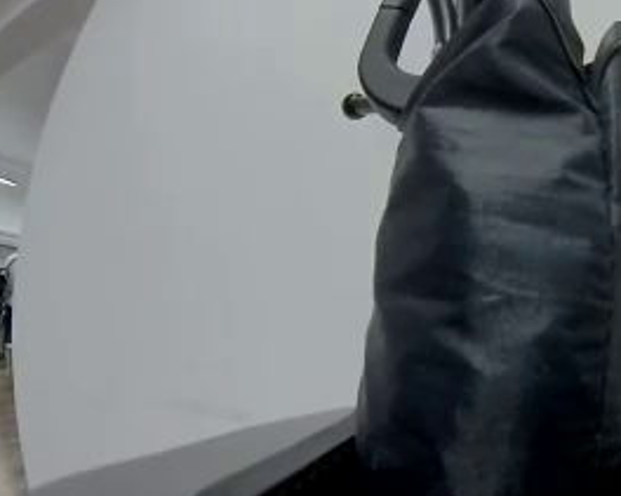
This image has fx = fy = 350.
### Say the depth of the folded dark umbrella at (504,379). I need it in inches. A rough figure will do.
2

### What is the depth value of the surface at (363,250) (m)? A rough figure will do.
0.48

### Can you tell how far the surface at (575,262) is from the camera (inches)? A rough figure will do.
2

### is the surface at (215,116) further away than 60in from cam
no

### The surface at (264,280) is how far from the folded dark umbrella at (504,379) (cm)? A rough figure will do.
50

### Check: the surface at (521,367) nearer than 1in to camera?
no

